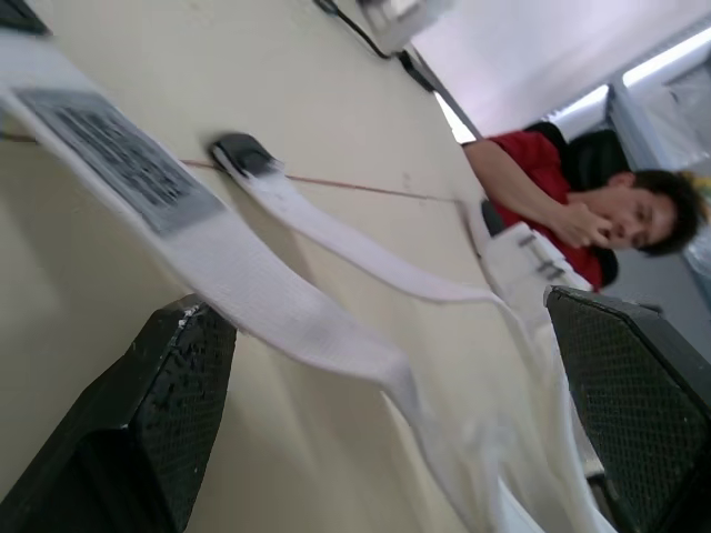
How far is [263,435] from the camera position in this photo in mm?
97

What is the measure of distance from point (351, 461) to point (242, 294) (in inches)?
2.48

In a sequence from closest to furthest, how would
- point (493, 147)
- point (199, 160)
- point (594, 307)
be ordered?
point (594, 307), point (199, 160), point (493, 147)

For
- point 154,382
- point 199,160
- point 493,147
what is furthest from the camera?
point 493,147

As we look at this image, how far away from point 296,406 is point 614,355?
0.237 feet

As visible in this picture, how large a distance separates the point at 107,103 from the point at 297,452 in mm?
88

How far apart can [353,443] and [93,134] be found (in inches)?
3.83

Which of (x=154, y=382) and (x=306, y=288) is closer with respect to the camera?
(x=154, y=382)

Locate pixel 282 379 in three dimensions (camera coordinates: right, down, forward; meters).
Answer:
(-0.018, 0.028, 0.108)

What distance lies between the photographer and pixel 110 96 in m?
0.102

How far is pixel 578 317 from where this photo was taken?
8.9 cm

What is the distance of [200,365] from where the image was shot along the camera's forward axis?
0.074 m

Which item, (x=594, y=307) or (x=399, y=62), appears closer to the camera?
(x=594, y=307)

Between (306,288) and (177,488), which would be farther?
(306,288)

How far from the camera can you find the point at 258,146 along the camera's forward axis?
0.150m

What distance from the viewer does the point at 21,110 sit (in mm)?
74

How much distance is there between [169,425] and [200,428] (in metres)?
0.012

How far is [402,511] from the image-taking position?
0.416 feet

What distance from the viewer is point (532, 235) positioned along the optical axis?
389 millimetres

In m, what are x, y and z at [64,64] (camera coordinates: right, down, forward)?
(-0.060, -0.041, 0.088)

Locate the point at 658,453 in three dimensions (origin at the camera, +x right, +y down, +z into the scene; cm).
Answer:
(4.4, 2.8, 6.4)

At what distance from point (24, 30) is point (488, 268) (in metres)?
0.362

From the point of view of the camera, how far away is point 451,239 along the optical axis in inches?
13.75
